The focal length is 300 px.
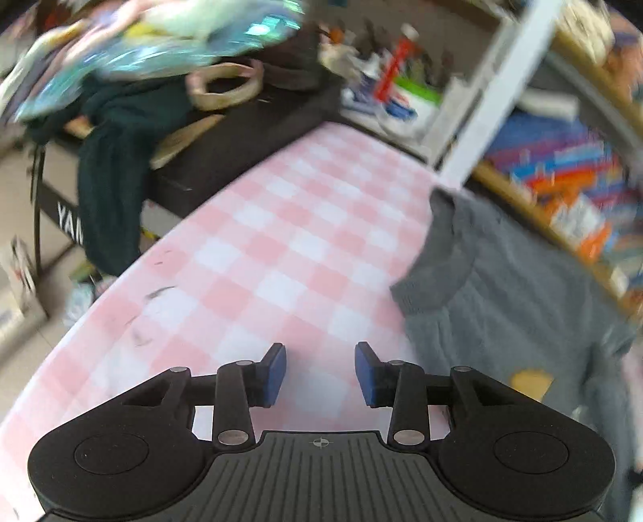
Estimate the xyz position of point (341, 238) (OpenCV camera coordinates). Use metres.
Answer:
(0.019, -0.039, 0.301)

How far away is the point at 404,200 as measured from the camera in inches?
15.37

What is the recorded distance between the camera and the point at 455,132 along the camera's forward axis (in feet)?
1.217

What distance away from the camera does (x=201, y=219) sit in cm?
25.8

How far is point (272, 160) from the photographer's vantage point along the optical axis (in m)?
0.355

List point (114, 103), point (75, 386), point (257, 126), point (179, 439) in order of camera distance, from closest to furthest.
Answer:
1. point (179, 439)
2. point (75, 386)
3. point (114, 103)
4. point (257, 126)

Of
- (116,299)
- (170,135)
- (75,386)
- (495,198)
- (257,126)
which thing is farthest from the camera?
(495,198)

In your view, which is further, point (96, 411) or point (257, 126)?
point (257, 126)

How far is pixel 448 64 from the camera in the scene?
1.467 ft

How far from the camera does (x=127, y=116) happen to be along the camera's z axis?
0.744 ft

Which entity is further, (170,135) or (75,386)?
(170,135)

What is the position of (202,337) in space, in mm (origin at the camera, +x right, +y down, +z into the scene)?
(-83, 41, 193)

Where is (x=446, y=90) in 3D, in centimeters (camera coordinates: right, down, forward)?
(20.4, -30.7, 39.3)

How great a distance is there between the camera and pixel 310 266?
10.40 inches

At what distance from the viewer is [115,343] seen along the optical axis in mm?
165

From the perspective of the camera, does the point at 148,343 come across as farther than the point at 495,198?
No

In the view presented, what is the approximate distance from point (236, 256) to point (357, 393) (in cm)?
14.5

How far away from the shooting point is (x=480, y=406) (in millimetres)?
67

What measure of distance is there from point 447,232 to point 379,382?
27.9 centimetres

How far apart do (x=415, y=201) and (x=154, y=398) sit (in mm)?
399

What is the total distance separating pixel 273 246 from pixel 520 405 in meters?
0.233

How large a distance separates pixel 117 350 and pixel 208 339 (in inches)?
2.64

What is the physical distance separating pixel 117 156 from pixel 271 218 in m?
0.172
